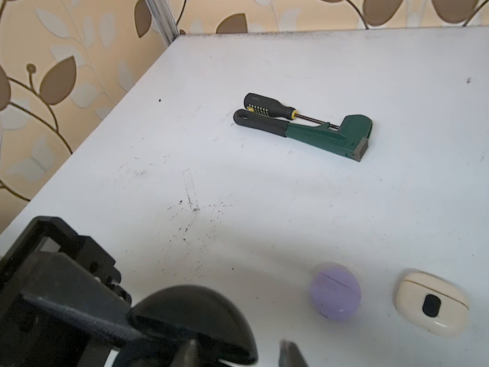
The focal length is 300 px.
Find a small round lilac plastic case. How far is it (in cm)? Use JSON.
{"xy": [335, 291], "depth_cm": 31.2}
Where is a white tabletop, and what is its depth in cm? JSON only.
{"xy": [449, 170], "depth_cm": 35.9}
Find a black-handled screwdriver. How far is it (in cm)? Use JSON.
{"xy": [267, 106], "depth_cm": 48.9}
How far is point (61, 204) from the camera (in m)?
0.534
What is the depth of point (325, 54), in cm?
57.0
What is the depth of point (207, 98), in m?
0.596
